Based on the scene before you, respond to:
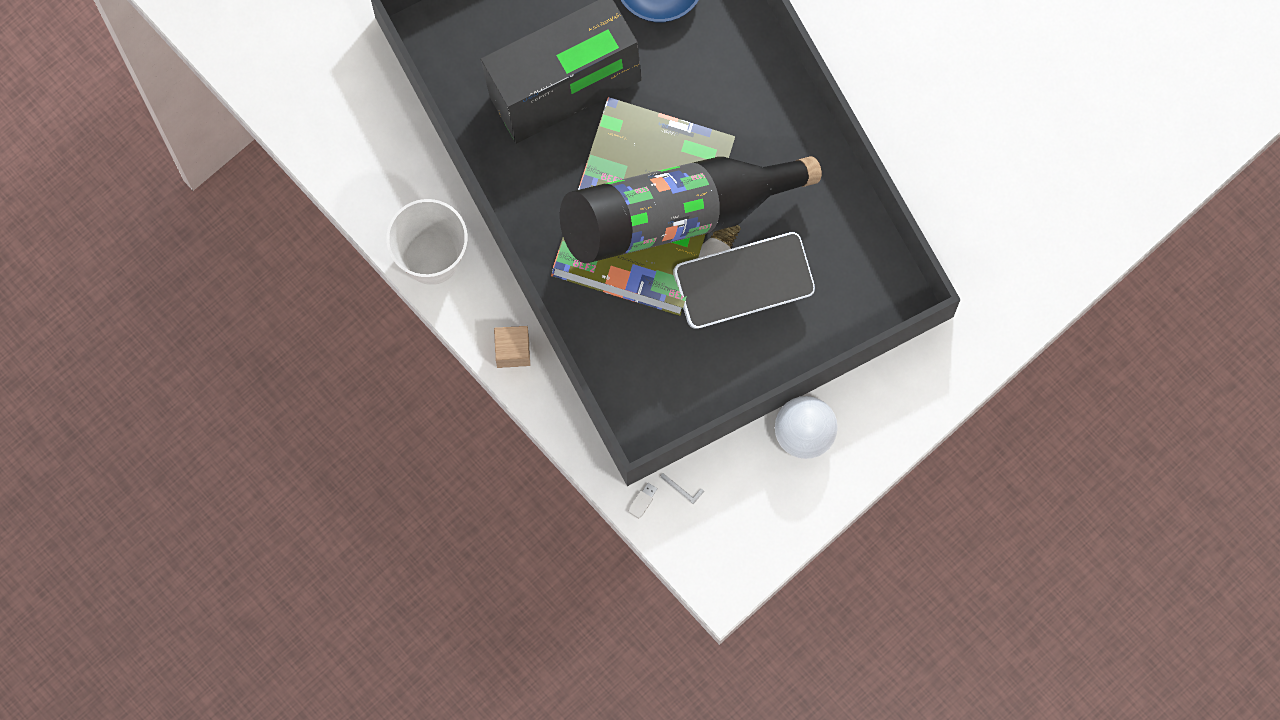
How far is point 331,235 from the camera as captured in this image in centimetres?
426.9

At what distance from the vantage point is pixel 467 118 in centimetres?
334.4

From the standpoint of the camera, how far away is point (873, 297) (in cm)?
329.5

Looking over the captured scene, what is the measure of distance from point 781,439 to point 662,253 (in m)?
0.235

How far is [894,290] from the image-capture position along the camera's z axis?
10.818ft

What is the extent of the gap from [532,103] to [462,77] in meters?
0.130

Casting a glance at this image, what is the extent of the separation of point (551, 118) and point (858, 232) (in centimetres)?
35.7

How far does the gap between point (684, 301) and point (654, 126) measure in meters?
0.205

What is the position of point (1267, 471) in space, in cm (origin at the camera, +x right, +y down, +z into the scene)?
(86.5, 15.4, 418.9)

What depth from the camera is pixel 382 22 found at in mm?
3319

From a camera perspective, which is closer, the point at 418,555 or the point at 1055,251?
the point at 1055,251

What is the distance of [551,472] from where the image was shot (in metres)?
4.189

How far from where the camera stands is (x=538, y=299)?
322.1cm

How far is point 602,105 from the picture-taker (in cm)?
334.7

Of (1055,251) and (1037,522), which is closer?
(1055,251)

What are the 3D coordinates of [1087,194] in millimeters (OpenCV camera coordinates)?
(490, -181, 3326)

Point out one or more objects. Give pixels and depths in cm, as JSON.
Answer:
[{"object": "USB stick", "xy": [642, 501], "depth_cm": 323.6}, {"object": "cup", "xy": [427, 240], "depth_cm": 331.0}]

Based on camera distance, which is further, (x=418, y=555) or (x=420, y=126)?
(x=418, y=555)
